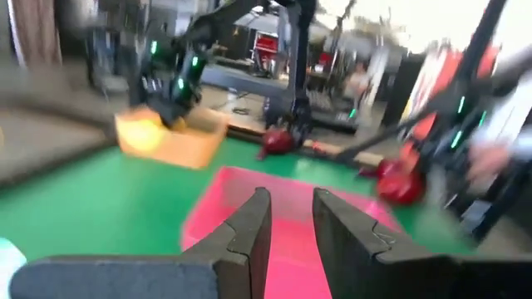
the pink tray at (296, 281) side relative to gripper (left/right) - Right.
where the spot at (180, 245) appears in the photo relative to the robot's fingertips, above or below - Below.
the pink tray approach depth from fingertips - 0.114 meters.
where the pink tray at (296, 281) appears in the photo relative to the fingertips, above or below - Below.
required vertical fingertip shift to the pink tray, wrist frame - 0.159 meters down.
